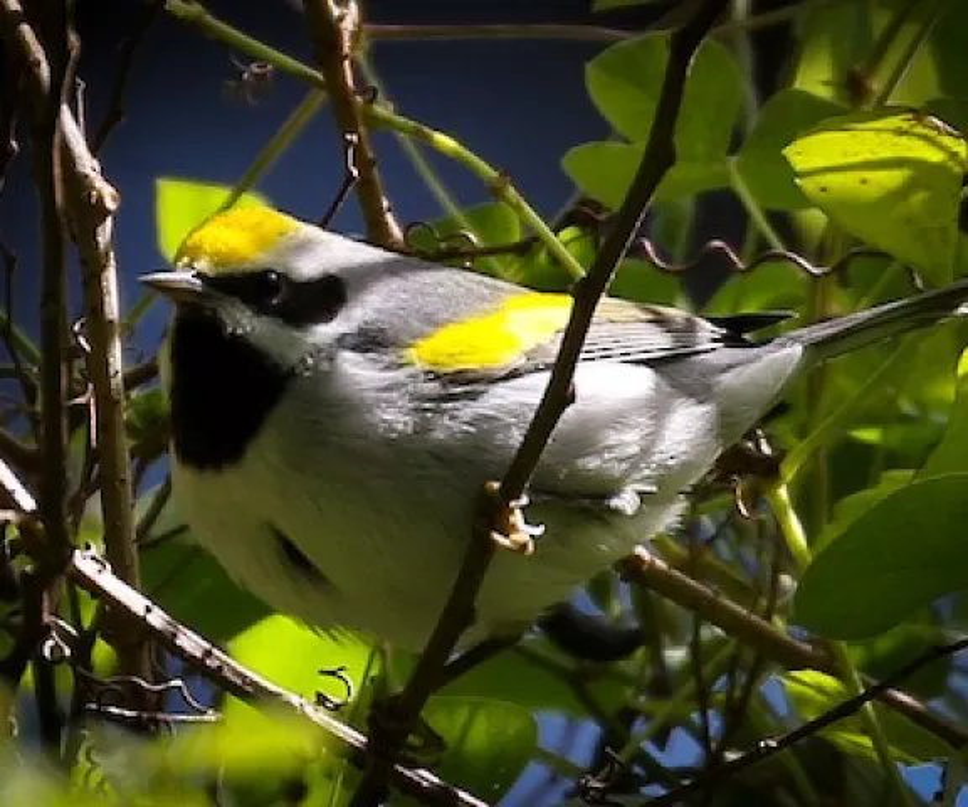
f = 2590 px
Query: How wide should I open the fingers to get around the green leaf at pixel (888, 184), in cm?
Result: 2.0
